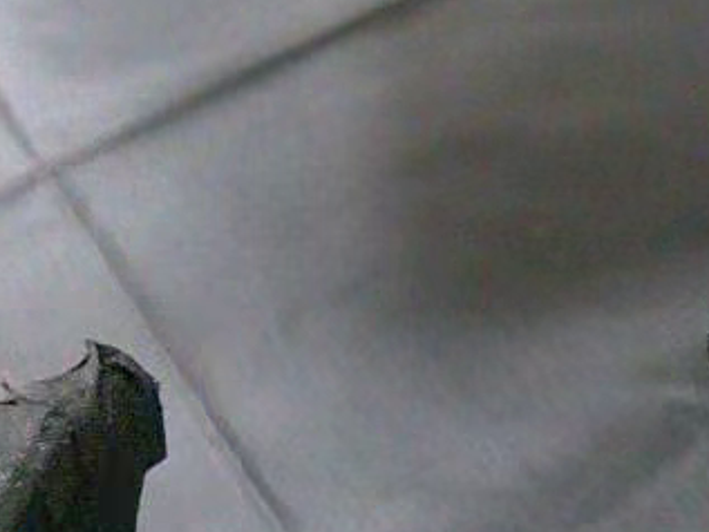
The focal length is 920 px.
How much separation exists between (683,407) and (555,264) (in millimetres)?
48

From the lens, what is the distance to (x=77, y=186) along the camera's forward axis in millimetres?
279

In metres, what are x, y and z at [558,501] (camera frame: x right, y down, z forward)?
(0.037, 0.043, 0.165)

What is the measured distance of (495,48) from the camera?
286mm

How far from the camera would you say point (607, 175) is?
227 millimetres

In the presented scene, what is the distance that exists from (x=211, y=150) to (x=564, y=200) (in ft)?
0.366

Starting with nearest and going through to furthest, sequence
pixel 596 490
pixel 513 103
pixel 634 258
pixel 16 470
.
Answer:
pixel 16 470 < pixel 596 490 < pixel 634 258 < pixel 513 103

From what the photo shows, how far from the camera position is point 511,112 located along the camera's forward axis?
0.258 meters

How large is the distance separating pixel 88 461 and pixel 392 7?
26.3 cm

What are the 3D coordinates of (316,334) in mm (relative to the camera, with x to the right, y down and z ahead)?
(-9, 16, 210)

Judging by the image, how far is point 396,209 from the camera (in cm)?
23.8

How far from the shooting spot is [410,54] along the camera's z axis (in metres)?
0.296

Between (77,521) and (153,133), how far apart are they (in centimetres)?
22.7

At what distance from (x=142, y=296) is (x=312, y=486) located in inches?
3.13

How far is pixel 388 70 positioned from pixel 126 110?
89mm

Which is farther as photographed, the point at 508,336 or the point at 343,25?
the point at 343,25

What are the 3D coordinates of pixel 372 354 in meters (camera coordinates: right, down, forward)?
(0.004, 0.020, 0.201)

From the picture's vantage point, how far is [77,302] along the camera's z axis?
23.7 cm

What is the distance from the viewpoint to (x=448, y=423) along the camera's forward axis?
0.599 ft

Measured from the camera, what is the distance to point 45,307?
238 millimetres

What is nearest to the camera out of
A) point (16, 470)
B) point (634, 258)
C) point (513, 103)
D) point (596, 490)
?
point (16, 470)

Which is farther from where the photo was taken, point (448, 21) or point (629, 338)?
point (448, 21)

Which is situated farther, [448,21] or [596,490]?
[448,21]
